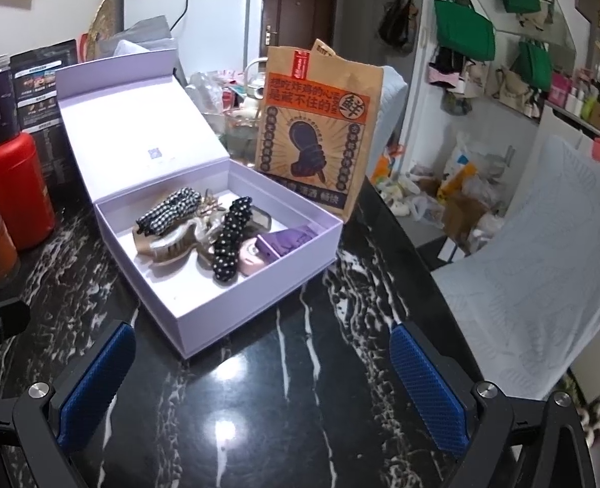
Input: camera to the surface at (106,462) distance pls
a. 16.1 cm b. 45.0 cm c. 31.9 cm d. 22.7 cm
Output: a
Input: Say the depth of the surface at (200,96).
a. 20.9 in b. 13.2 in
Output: a
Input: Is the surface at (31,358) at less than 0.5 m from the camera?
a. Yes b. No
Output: a
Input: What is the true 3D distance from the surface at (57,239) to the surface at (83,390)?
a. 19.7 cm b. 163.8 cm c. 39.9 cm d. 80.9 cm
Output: c
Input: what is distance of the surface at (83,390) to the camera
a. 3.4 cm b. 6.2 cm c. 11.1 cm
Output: b
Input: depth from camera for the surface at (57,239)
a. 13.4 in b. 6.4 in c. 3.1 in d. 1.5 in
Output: a
